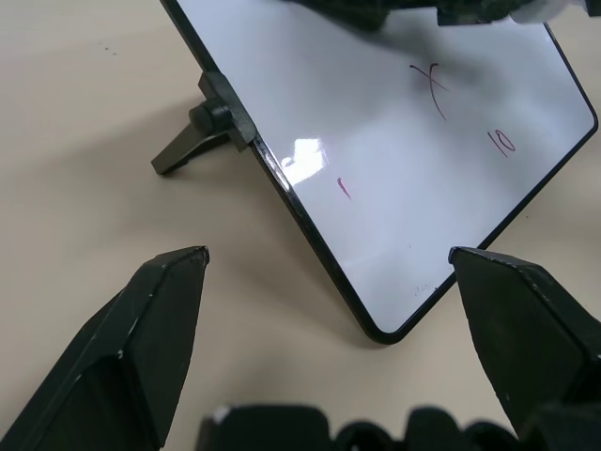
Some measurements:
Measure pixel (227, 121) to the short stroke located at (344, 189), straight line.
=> 2.3 inches
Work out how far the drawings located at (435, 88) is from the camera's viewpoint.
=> 8.3 inches
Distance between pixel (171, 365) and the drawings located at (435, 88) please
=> 7.9 inches
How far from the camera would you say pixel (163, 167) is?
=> 8.3 inches
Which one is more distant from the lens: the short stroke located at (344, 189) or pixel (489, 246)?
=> pixel (489, 246)
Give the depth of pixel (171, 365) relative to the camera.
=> 2.9 inches
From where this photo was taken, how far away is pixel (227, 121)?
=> 5.7 inches
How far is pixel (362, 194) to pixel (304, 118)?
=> 1.7 inches
